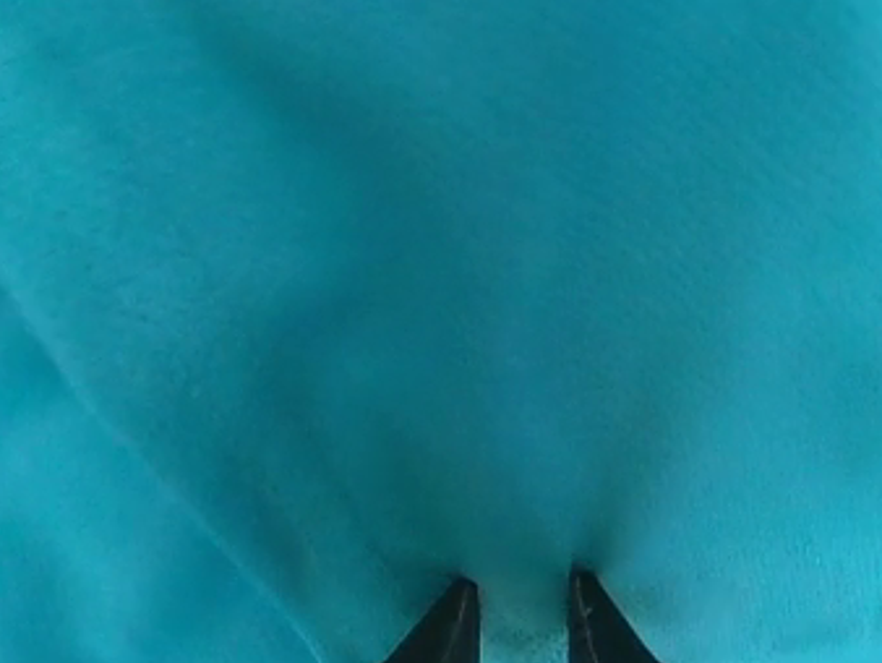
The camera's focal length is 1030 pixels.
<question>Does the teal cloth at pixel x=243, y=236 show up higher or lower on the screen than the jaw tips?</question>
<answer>higher</answer>
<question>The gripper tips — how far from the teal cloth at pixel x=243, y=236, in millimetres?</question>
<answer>about 63 millimeters</answer>
